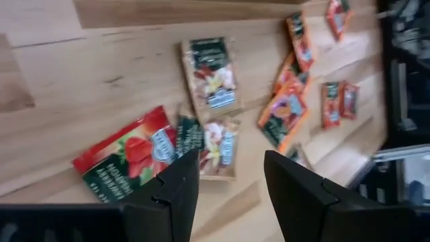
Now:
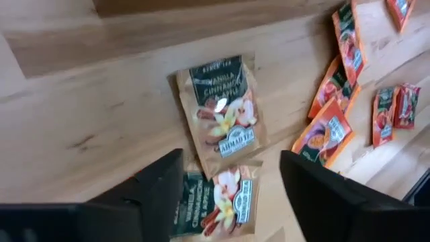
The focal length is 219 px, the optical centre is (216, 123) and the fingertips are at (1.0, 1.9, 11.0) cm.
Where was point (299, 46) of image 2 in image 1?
[265, 39]
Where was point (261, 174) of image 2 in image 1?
[239, 132]
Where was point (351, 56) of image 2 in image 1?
[302, 52]
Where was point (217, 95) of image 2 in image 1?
[208, 63]
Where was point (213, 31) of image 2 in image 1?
[205, 18]
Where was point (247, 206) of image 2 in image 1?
[229, 152]
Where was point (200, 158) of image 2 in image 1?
[195, 108]
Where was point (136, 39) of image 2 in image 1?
[154, 15]
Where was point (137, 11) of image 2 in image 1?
out of view
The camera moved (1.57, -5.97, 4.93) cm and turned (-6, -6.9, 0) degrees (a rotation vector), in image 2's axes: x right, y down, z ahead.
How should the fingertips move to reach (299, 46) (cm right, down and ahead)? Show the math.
In image 1: (265, 39)
Lens distortion: small
Corrected for the turn = (265, 39) rotated by (6, 6.9, 0) degrees = (297, 8)
Parallax in y = 8 - 46 = -38 px
Pixels from centre = 8 - 123 = -115 px
Depth = (focal length * move down - pixels from centre * move ahead) / parallax = (219 * (-5.97) - (-115) * 4.93) / (-38) = (-1307.43 - (-566.95)) / (-38) = -740.48 / (-38) = 19.5 cm
Right of the camera = (x - centre x) * depth / focal length = (299 - 216) * 19.5 / 219 = 7.4 cm
Down from the camera = (y - centre y) * depth / focal length = (46 - 123) * 19.5 / 219 = -6.9 cm
From the fingertips = (right, down, depth) - fingertips = (7.4, -6.9, 19.5) - (1.0, 1.9, 11.0) = (6.4, -8.8, 8.5) cm
Between the fingers? no
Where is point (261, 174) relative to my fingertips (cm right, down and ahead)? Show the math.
In image 1: (239, 132)
Lens distortion: small
Corrected for the turn = (239, 132) rotated by (6, 6.9, 0) degrees = (266, 109)
Parallax in y = 109 - 174 = -65 px
Pixels from centre = 109 - 123 = -14 px
Depth = (focal length * move down - pixels from centre * move ahead) / parallax = (219 * (-5.97) - (-14) * 4.93) / (-65) = (-1307.43 - (-69.02)) / (-65) = -1238.41 / (-65) = 19.1 cm
Right of the camera = (x - centre x) * depth / focal length = (261 - 216) * 19.1 / 219 = 3.9 cm
Down from the camera = (y - centre y) * depth / focal length = (174 - 123) * 19.1 / 219 = 4.4 cm
From the fingertips = (right, down, depth) - fingertips = (3.9, 4.4, 19.1) - (1.0, 1.9, 11.0) = (2.9, 2.5, 8.1) cm
Between the fingers? no
